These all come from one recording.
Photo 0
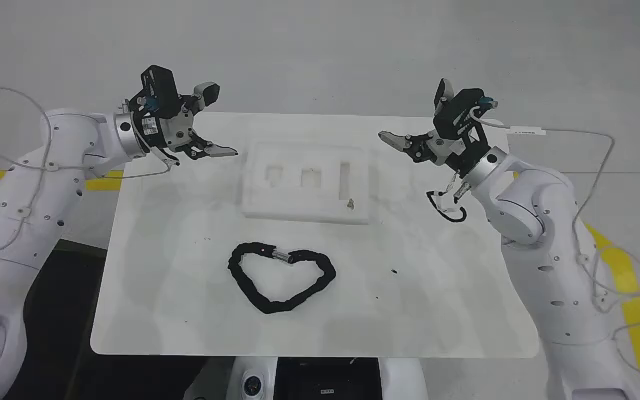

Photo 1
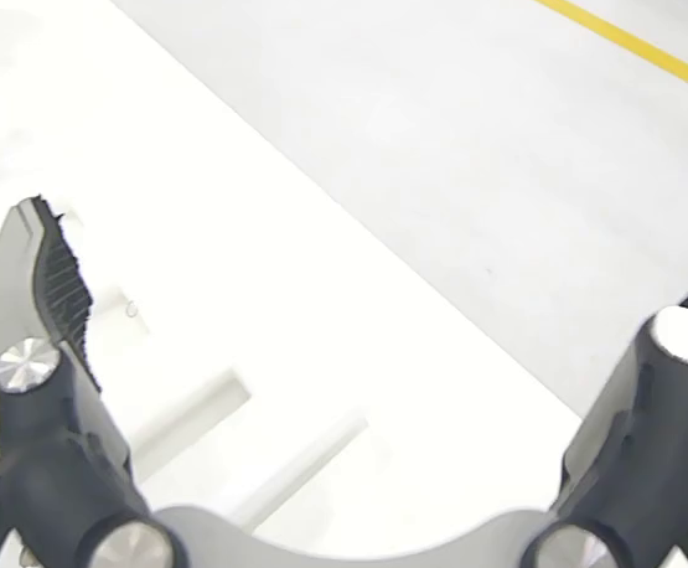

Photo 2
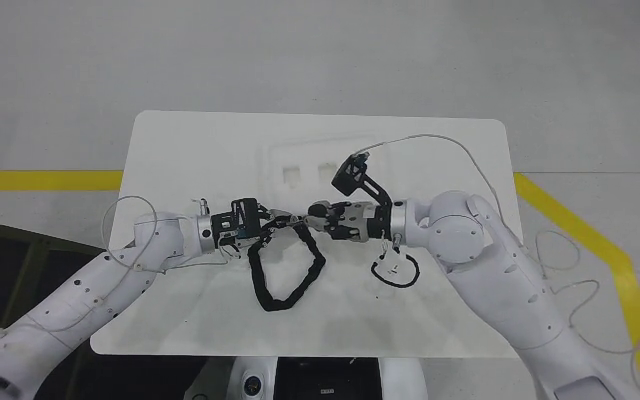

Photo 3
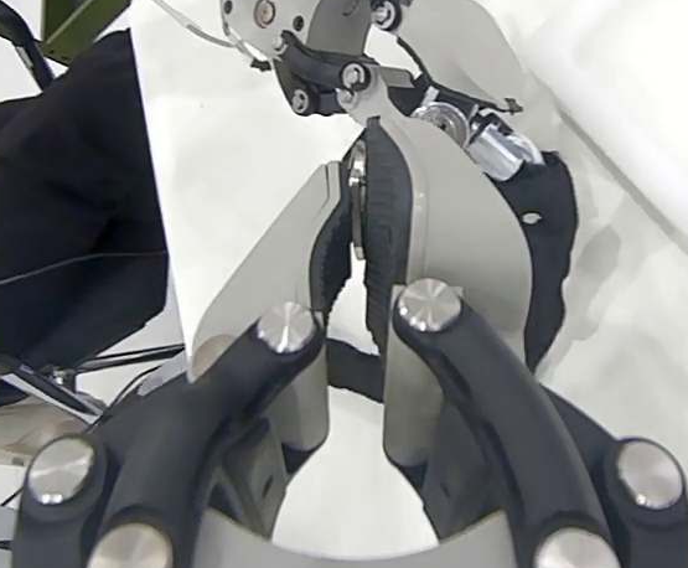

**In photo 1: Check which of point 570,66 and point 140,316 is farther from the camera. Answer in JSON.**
{"estimate": "point 570,66"}

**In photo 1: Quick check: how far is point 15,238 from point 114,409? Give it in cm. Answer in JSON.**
{"estimate_cm": 27.6}

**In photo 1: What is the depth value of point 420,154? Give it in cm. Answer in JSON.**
{"estimate_cm": 132.7}

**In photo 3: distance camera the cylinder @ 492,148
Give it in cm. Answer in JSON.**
{"estimate_cm": 19.1}

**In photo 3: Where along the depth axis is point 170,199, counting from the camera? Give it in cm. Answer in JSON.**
{"estimate_cm": 47.9}

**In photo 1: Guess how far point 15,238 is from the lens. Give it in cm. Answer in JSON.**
{"estimate_cm": 10.9}

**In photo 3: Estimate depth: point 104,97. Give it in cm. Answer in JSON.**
{"estimate_cm": 56.1}

